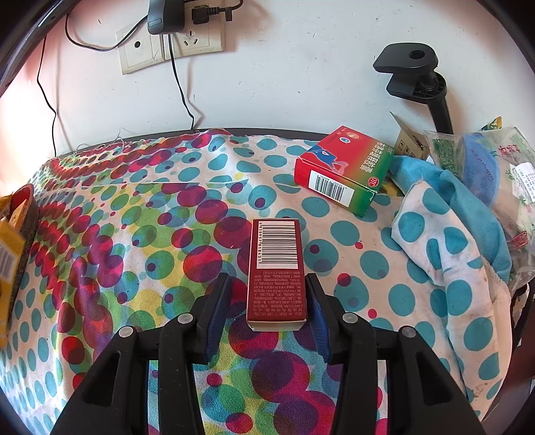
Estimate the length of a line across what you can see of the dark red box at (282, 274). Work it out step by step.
Real size: about 2.7 cm
Opposite edges: (248, 274), (304, 274)
Apparent size = 304 - 248 = 56 px
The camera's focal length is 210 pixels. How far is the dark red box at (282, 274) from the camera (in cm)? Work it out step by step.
Distance = focal length * real size / apparent size = 210 * 2.7 / 56 = 10.1 cm
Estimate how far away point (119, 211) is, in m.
0.15
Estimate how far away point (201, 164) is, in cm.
19.0
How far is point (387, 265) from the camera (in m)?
0.12
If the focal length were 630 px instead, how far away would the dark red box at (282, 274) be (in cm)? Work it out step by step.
Distance = focal length * real size / apparent size = 630 * 2.7 / 56 = 30.4 cm
